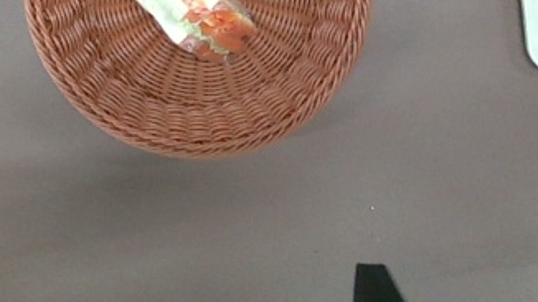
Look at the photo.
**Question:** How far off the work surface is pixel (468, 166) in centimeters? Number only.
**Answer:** 0.0

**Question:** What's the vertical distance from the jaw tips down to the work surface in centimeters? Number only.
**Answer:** 44.5

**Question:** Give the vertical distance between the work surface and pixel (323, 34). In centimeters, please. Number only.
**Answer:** 2.9

